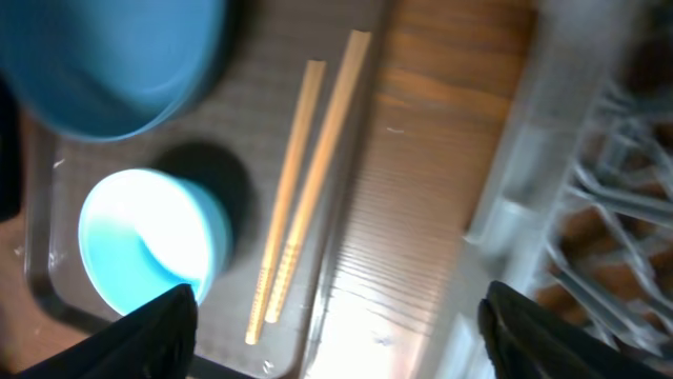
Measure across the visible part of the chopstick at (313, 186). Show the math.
Actual size ~ 24.1 cm
Edges: (271, 322), (362, 31)
Apparent size = sqrt((362 - 271)**2 + (322 - 31)**2) = 305 px
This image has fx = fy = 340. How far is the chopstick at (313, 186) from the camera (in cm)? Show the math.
Depth = focal length * actual size / apparent size = 340 * 24.1 / 305 = 26.9 cm
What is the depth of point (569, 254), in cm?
23.1
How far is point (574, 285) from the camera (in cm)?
22.4
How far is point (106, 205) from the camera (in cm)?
27.0
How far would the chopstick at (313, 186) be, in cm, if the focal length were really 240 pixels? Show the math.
Depth = focal length * actual size / apparent size = 240 * 24.1 / 305 = 19.0 cm
